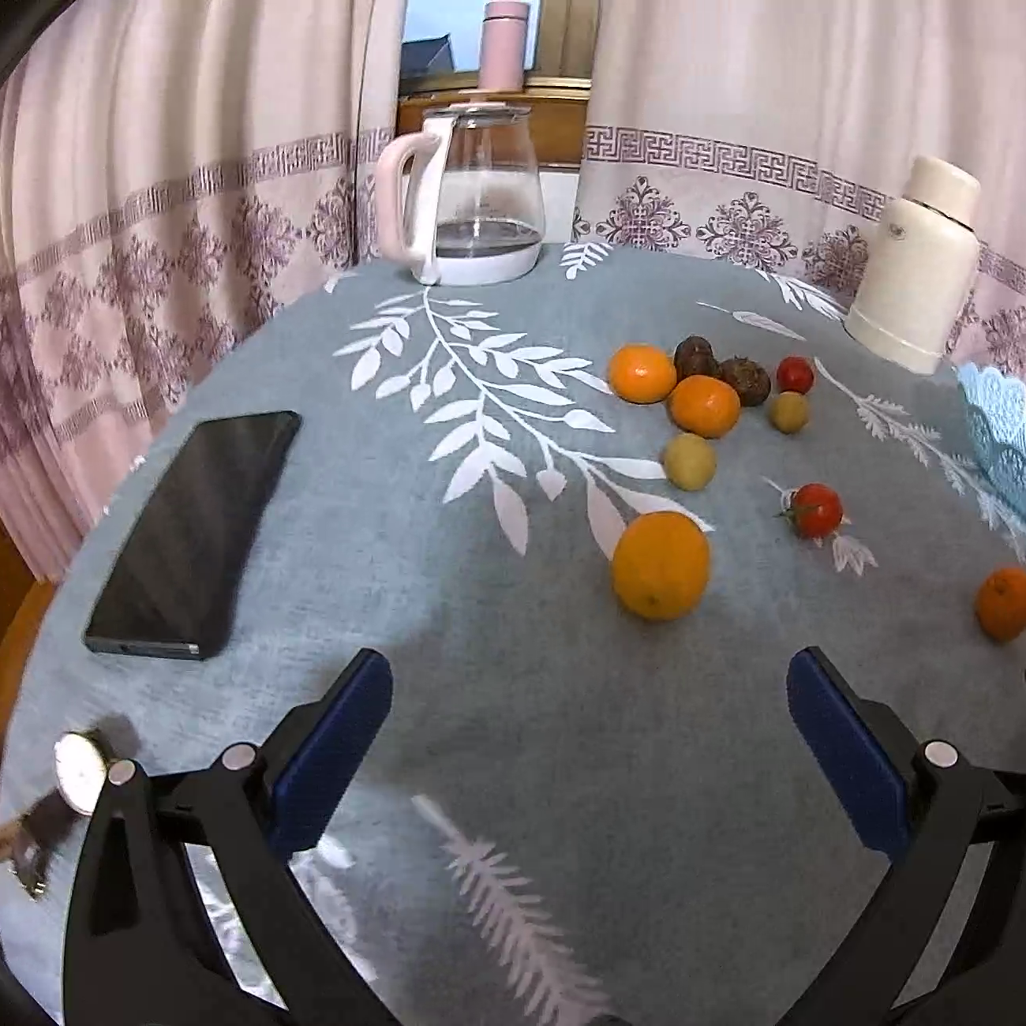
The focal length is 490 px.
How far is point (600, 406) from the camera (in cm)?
28.6
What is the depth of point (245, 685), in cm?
13.5
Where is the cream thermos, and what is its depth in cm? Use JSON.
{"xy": [917, 267], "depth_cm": 36.4}
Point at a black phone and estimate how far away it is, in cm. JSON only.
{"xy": [195, 533], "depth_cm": 16.6}
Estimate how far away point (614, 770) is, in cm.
13.7
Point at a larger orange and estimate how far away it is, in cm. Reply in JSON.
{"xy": [660, 565], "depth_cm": 16.6}
